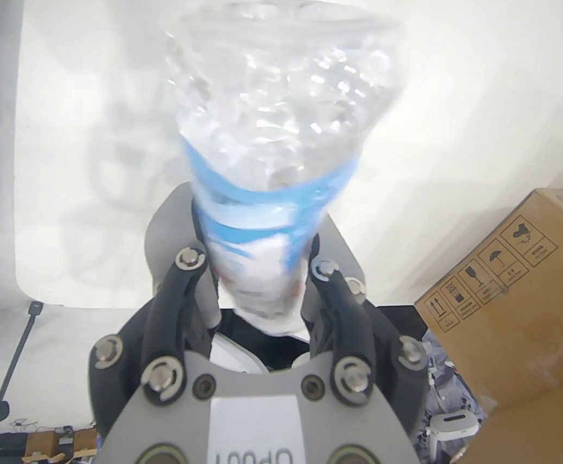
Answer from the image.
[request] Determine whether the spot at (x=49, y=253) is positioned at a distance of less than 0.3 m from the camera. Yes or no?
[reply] Yes.
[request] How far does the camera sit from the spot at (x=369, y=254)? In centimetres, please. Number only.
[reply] 26.5
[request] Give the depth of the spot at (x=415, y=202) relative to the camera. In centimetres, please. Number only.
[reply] 21.9
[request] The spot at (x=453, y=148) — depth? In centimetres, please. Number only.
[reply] 18.2
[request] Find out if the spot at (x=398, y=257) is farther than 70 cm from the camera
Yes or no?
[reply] No.
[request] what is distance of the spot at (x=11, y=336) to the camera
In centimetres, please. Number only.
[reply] 113.5
